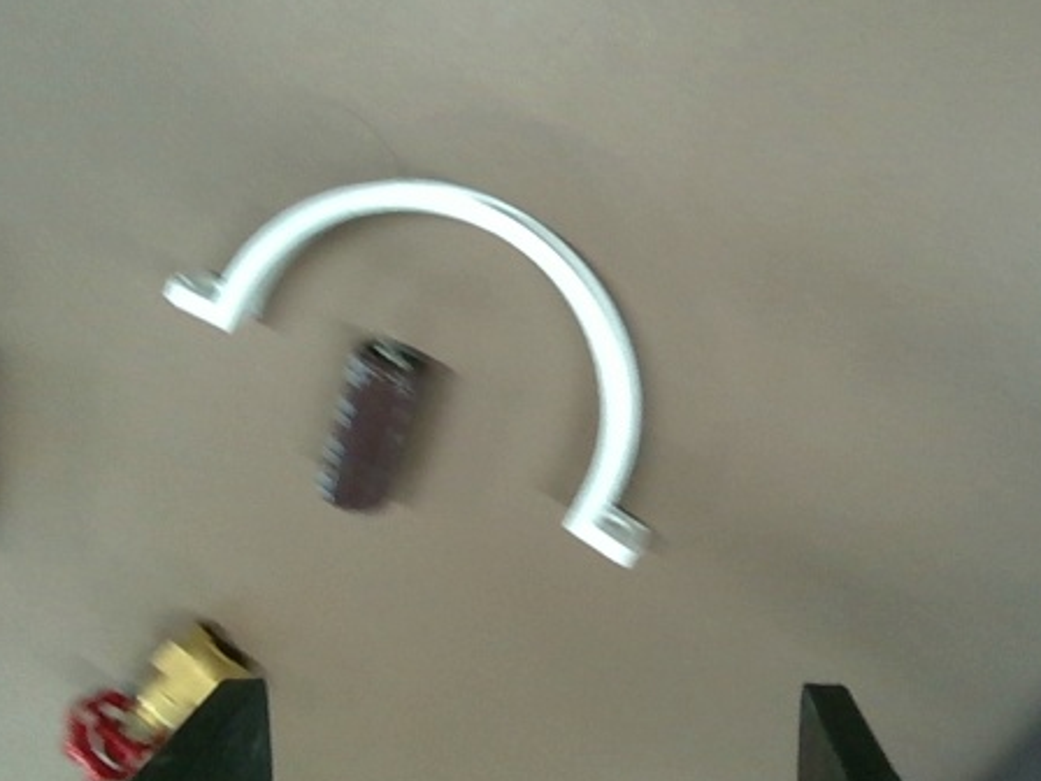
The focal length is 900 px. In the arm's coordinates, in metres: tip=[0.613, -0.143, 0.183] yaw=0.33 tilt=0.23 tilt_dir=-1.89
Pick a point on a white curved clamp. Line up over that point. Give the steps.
White curved clamp: at (602, 345)
Spot straight below the gripper: (625, 443)
Error right in the picture ≈ -0.007 m
Error up in the picture ≈ 0.035 m
Picture right, in the arm's axes = (cos(yaw), sin(yaw)) = (cos(0.33), sin(0.33)) = (0.946, 0.324)
Picture up, in the arm's axes = (-sin(yaw), cos(yaw)) = (-0.324, 0.946)
Move = error right × picture right + error up × picture up = -0.007 × (0.946, 0.324) + 0.035 × (-0.324, 0.946) = (-0.018, 0.031) m
Target = tip + move = (0.613, -0.143) + (-0.018, 0.031) = (0.595, -0.112) m
Length of the move = √((-0.018)² + 0.031²) = 0.036 m
Lined up before the move (within 0.02 m)? 0.036 ≥ 0.02, so no
